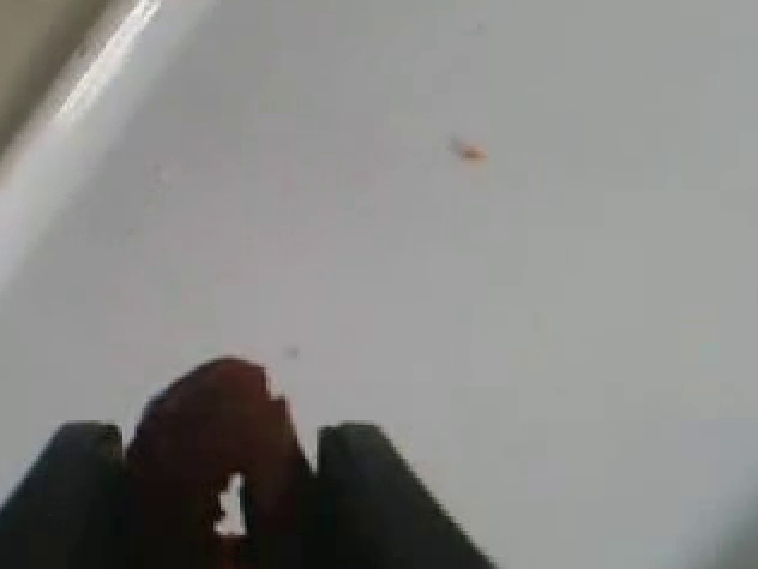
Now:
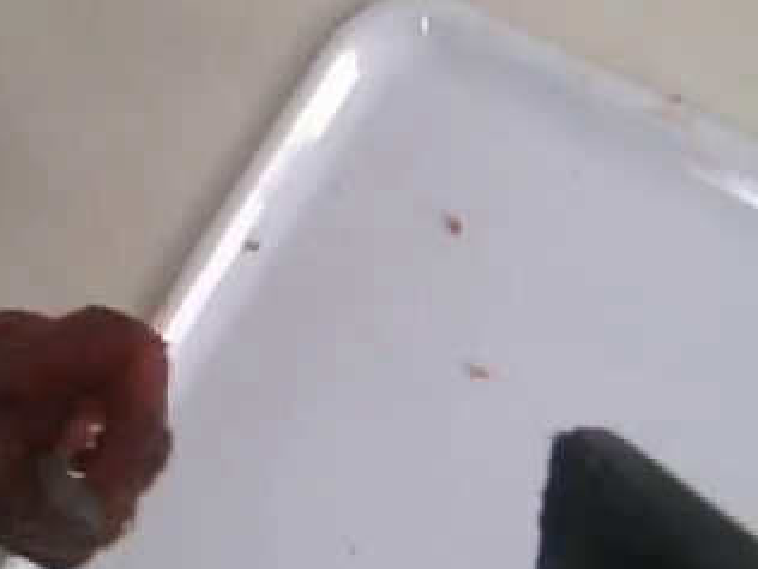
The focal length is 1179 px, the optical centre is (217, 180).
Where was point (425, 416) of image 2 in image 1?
[398, 203]
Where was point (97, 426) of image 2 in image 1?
moved
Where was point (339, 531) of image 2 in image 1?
[278, 331]
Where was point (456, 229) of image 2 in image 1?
out of view
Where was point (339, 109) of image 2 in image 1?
out of view
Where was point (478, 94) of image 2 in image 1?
out of view
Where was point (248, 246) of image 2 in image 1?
out of view
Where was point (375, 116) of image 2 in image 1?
out of view
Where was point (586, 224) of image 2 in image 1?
out of view
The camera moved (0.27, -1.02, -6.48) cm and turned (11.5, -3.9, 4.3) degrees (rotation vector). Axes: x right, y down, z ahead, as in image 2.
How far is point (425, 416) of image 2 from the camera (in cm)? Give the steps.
Match in image 1: (398, 203)
Lens distortion: small
Corrected for the turn = (398, 203) rotated by (-11.5, 3.9, -4.3) degrees = (497, 428)
Disparity in x = 497 − 425 = 72 px
Pixels from centre = 497 − 217 = 280 px
Depth = (focal length × move right − pixels from centre × move ahead) / disparity = (1179 × 0.27 − 280 × (-6.48)) / 72 = (318.33 − (-1814.4)) / 72 = 2132.73 / 72 = 29.6 cm
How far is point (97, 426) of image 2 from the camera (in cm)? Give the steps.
Match in image 1: it moved, so can't triangulate
Estimated depth ≈ 16.5 cm
